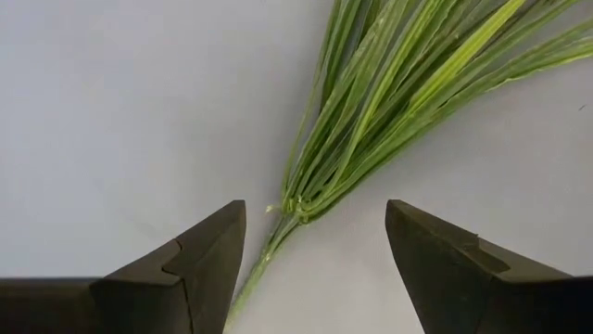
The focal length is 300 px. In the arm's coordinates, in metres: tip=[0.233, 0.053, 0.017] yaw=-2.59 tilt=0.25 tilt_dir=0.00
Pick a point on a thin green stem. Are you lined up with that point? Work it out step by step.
Thin green stem: pixel (264, 264)
Where the gripper would land: (331, 200)
Gap right in the picture ~ -0.034 m
Gap up in the picture ~ -0.039 m
Picture right, in the arm's axes = (cos(yaw), sin(yaw)) = (cos(-2.59), sin(-2.59)) = (-0.852, -0.524)
Picture up, in the arm's axes = (-sin(yaw), cos(yaw)) = (0.524, -0.852)
Move = gap right * picture right + gap up * picture up = -0.034 * (-0.852, -0.524) + (-0.039) * (0.524, -0.852) = (0.009, 0.051) m
Goal = tip + move = (0.233, 0.053) + (0.009, 0.051) = (0.242, 0.104) m
Length of the move = sqrt(0.009**2 + 0.051**2) = 0.052 m
Lined up (within 0.02 m)? 0.052 >= 0.02, so no
